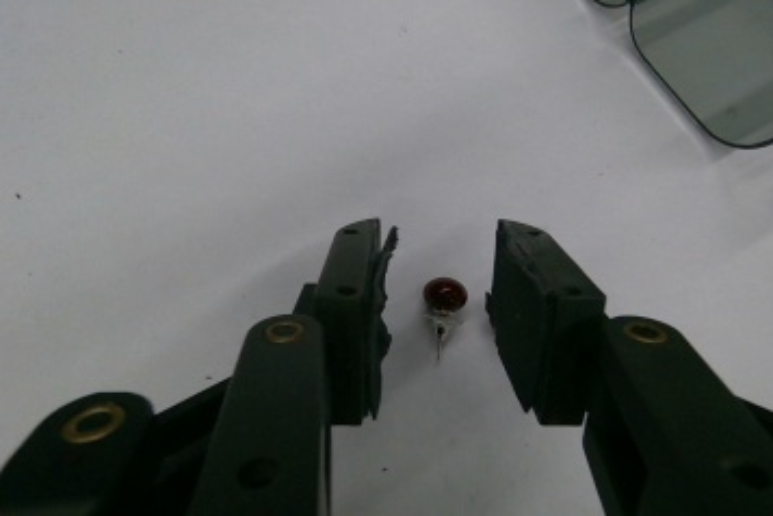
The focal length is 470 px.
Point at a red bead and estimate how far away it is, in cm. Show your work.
Location: (442, 291)
Edge pixels: (425, 294), (466, 294)
Span in pixels = 466 − 425 = 41 px
Physical span ≈ 1.1 cm
Distance = focal length × physical span ÷ span in pixels = 470 × 1.1 ÷ 41 = 12.6 cm
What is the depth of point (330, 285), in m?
0.080
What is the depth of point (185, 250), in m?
0.132
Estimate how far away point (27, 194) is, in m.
0.136
